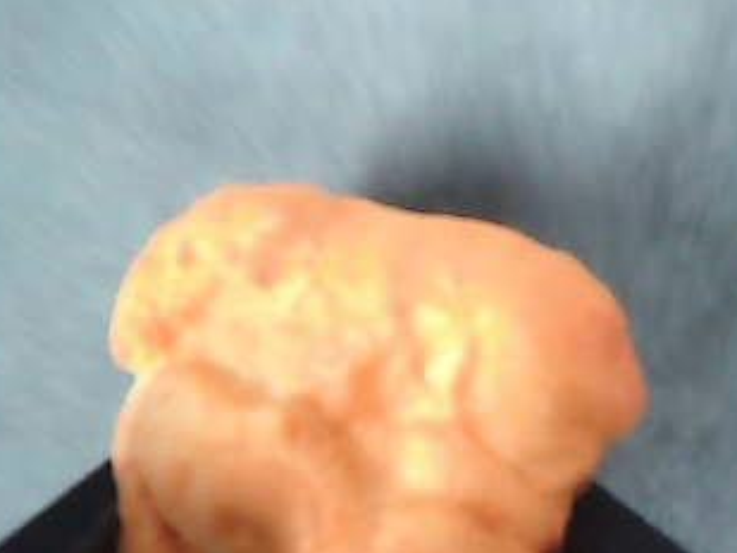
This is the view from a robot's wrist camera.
> Guess how far the spot at pixel (494, 420) is from the lens. Measure in m. Round it.
Approximately 0.09 m
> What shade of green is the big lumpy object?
The lumpy object isn't green; it is orange with yellowish patches.
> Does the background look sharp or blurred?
Blurred
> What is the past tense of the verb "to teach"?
The past tense of "to teach" is "taught".
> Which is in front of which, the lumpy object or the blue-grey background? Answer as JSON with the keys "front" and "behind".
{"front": "lumpy object", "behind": "blue-grey background"}
